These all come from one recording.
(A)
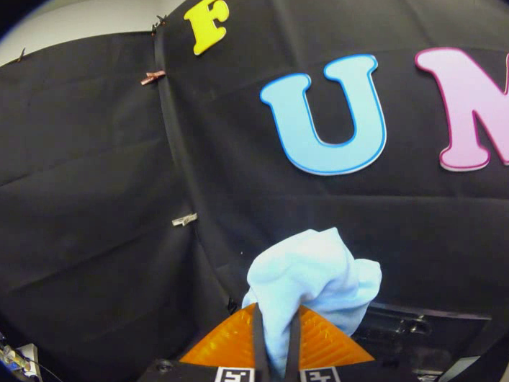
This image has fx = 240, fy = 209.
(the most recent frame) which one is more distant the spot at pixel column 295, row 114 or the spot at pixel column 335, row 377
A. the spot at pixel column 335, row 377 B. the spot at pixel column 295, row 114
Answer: B. the spot at pixel column 295, row 114
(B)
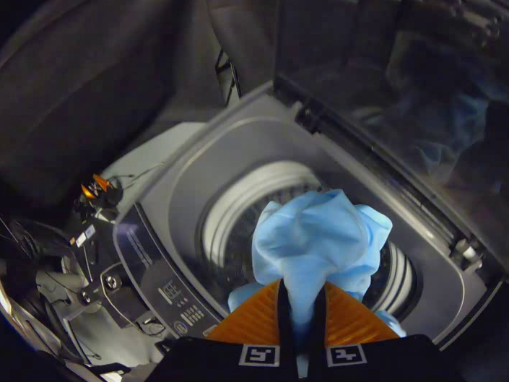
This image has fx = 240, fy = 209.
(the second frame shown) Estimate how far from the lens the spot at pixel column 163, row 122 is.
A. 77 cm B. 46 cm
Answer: A. 77 cm
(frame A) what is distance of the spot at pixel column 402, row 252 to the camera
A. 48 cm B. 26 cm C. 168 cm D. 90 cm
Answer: A. 48 cm
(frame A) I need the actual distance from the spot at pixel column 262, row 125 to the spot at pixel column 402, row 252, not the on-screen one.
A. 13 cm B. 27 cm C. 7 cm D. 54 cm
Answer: D. 54 cm
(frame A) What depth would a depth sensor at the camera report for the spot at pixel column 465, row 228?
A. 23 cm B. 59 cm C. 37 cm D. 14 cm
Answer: C. 37 cm
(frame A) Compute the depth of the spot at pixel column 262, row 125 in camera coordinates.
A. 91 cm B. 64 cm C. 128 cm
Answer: B. 64 cm
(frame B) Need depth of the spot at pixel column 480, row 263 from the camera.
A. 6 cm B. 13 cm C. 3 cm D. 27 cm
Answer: B. 13 cm
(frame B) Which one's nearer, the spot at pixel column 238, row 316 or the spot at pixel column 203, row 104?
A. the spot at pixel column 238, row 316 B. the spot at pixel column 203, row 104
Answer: A. the spot at pixel column 238, row 316
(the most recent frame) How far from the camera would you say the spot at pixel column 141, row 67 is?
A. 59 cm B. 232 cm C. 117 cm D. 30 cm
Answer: A. 59 cm
